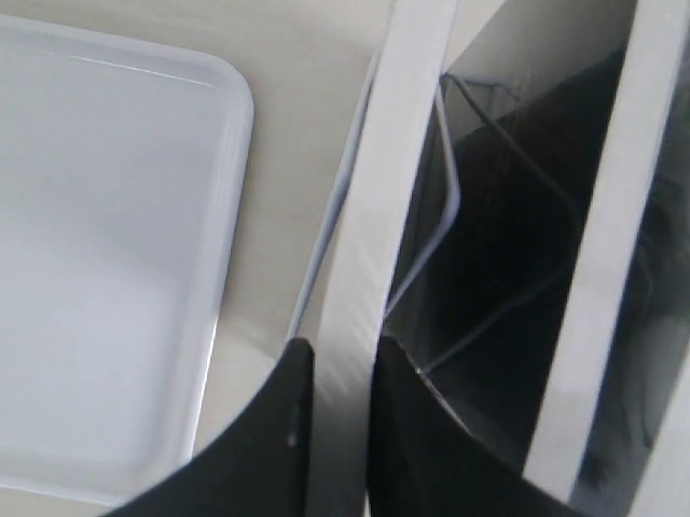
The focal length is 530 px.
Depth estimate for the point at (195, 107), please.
30.7 cm.

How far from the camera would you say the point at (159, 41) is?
30.9 cm.

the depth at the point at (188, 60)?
30.4 cm.

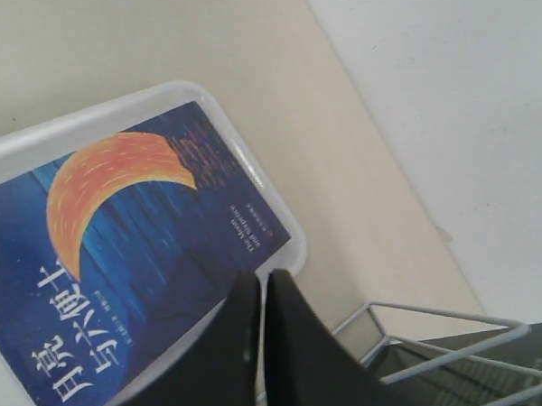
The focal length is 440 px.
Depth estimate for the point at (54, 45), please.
34.0 cm.

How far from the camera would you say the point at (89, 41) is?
35.9 cm.

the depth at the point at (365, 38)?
50.1 cm.

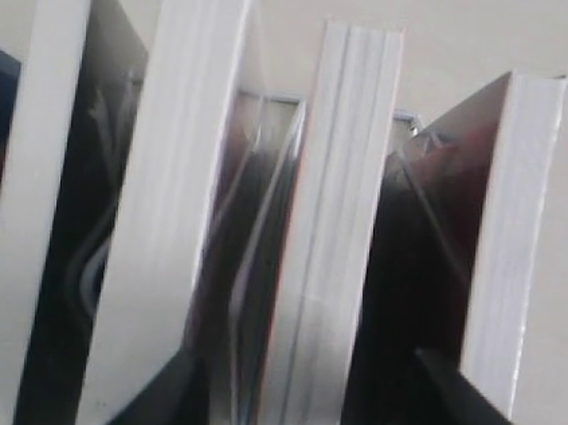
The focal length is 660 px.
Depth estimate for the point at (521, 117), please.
13.3 cm.

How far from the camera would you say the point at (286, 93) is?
34.9 cm.

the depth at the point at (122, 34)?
16.1 cm.

